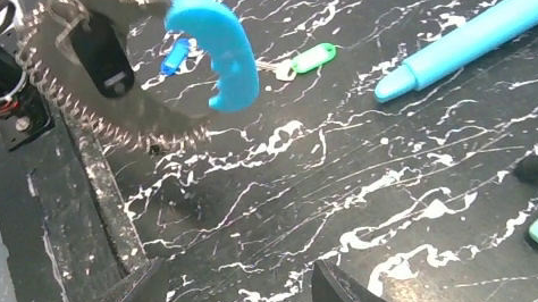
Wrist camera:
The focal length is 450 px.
Measured from the fingertips, the black-tagged key at [95, 42] is 14 cm away.
Relative to the gripper, the green key at [319, 53] is on the right.
